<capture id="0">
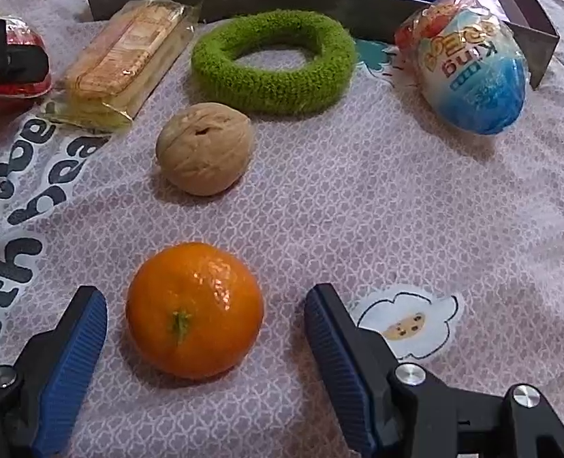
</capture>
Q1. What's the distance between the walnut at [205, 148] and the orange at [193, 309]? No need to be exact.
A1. 2 inches

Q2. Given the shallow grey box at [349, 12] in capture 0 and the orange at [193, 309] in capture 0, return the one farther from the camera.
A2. The shallow grey box

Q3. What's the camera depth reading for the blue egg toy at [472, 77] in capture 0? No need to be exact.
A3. 6 inches

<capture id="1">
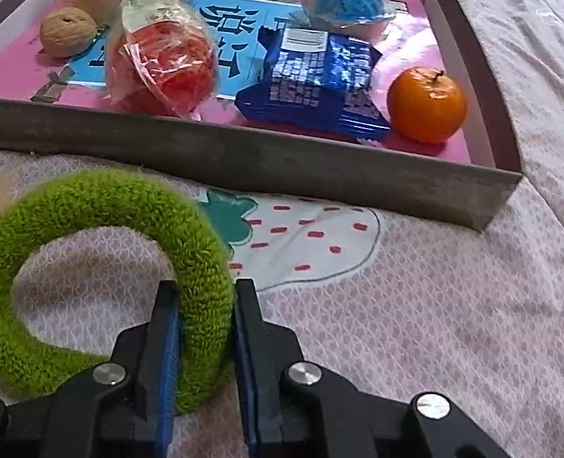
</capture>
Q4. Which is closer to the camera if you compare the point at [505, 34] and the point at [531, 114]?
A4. The point at [531, 114]

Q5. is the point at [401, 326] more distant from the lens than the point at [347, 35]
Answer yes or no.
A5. No

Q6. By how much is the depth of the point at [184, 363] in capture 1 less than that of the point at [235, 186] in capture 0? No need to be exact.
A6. 2 inches

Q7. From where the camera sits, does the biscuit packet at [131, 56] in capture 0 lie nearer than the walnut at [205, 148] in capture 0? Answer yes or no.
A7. No

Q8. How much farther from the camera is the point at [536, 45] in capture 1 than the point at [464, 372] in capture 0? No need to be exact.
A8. 6 inches

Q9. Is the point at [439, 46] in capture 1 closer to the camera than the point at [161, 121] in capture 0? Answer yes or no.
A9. No

